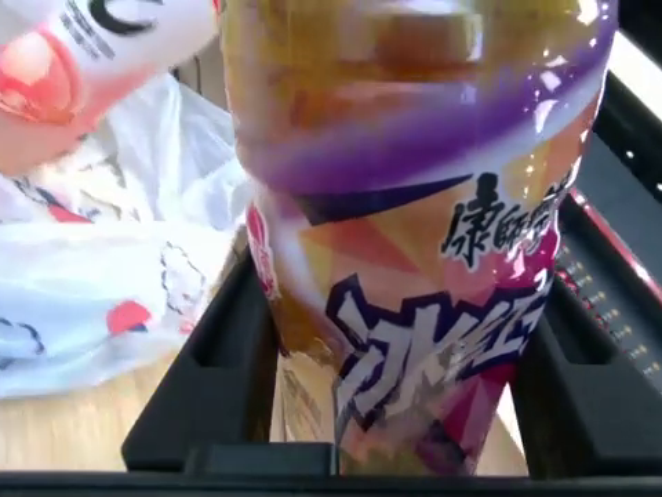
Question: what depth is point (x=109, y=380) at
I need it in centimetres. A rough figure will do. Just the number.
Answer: 27

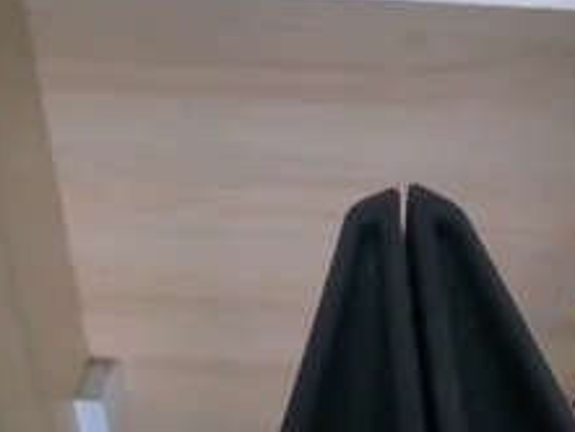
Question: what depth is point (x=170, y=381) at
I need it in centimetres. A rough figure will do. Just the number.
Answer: 128

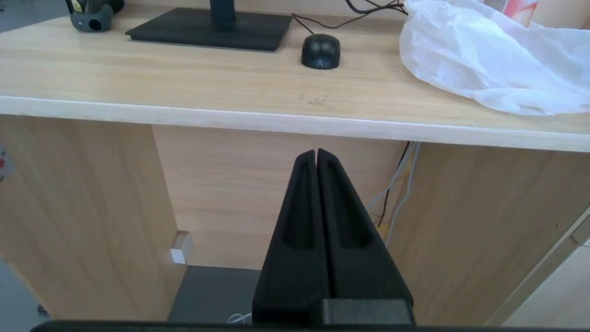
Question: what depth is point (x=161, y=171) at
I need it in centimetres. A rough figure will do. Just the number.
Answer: 95

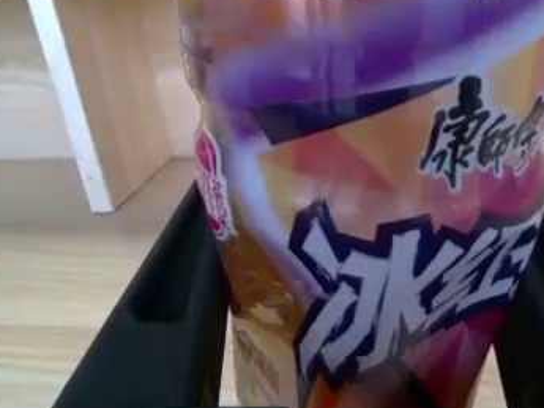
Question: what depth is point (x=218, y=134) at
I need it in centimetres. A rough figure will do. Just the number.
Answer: 7

